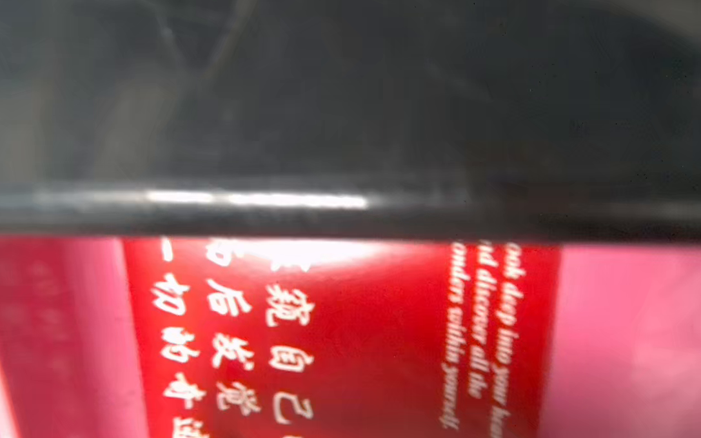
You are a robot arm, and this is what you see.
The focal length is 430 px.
The camera sees point (474, 357) at a depth of 87 millimeters.
The range from the camera to point (434, 358) is 88 millimeters.
Looking through the camera, point (500, 424) is about 90 millimeters away.
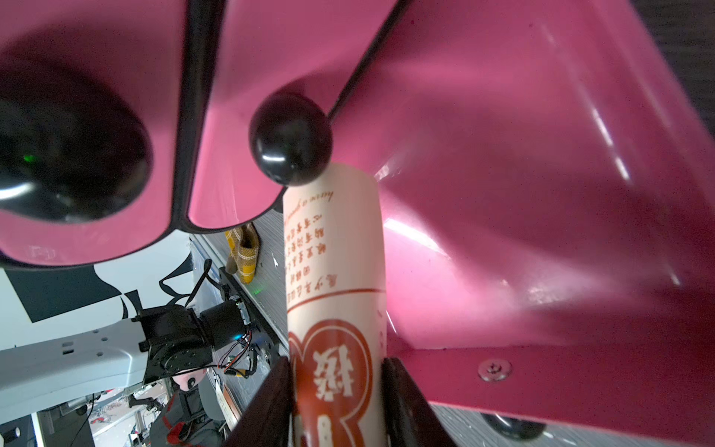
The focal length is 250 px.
The camera sees point (616, 351) at a depth of 107 millimeters.
The range from the camera to point (314, 327) is 78 millimeters.
Looking through the camera, point (49, 327) is about 492 millimeters away.
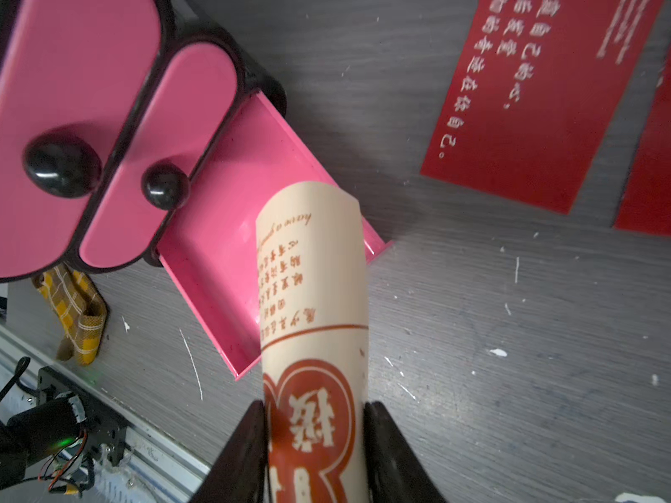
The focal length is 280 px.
The camera sees point (604, 469) at a depth of 184 millimeters.
The range from the camera to point (398, 61) is 223 millimeters.
Looking through the camera, point (357, 261) is about 93 millimeters away.
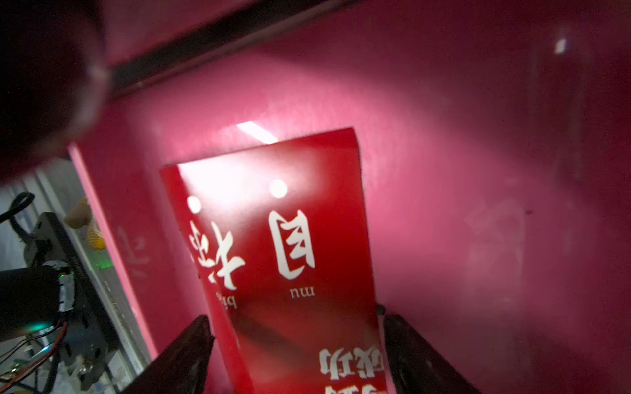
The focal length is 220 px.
The camera sees point (480, 128) at a depth of 84 millimeters.
The range from the camera to point (54, 250) is 255 millimeters.
Looking through the camera, point (434, 375) is about 66 millimeters away.
